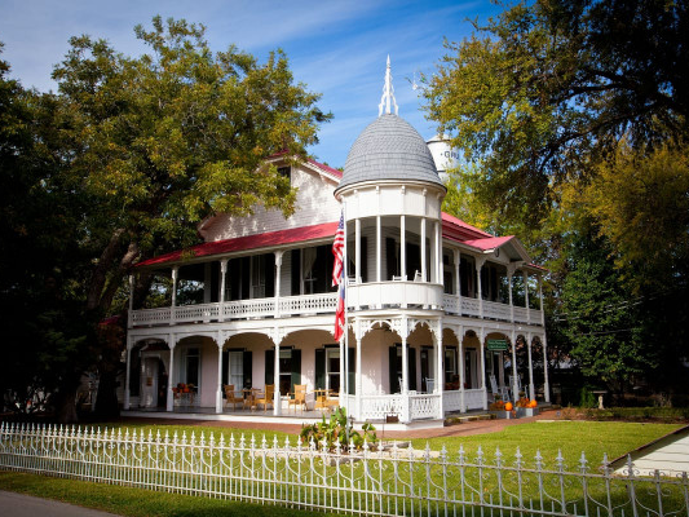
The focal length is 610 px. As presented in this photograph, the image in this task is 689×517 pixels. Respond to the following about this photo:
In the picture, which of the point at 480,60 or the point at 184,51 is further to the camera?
the point at 184,51

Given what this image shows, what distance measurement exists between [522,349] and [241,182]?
24.0 meters

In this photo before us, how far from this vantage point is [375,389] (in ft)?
75.1

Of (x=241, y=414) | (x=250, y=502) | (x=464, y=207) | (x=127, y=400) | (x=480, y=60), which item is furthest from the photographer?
(x=464, y=207)

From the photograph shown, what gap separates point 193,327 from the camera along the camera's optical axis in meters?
26.2

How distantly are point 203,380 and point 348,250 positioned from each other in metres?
9.89

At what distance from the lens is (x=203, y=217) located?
97.1 feet

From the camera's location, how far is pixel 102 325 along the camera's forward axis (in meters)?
27.2

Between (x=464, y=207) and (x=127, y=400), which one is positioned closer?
(x=127, y=400)

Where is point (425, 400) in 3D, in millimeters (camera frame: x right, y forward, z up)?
(2778, 20652, -4824)

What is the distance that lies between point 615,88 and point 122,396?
29.1 metres

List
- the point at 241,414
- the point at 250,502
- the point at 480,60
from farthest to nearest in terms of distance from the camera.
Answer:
the point at 241,414
the point at 480,60
the point at 250,502

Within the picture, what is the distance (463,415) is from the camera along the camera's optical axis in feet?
73.9

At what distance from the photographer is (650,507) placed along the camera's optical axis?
887 cm

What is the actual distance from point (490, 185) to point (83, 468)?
508 inches

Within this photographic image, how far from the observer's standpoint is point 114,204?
23304 mm

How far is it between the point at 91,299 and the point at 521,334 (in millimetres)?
19611

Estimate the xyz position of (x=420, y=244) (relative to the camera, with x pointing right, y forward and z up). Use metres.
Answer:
(2.92, 23.20, 0.52)

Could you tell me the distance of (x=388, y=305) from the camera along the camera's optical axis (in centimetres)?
2072

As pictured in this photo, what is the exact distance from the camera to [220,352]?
82.2ft

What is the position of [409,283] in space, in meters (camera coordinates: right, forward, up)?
(2.23, 20.85, -0.87)

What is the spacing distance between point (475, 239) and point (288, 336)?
418 inches

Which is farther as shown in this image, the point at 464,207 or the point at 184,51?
the point at 464,207
